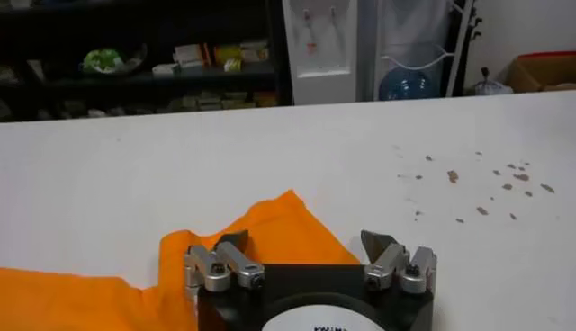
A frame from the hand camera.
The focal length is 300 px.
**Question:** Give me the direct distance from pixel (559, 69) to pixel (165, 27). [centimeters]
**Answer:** Estimated: 209.3 centimeters.

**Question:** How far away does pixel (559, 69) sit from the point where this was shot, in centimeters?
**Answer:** Approximately 147.1 centimeters.

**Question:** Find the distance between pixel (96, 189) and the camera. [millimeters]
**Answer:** I'd estimate 317 millimeters.

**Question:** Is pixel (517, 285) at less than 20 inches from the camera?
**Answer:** yes

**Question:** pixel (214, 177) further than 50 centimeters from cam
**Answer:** no

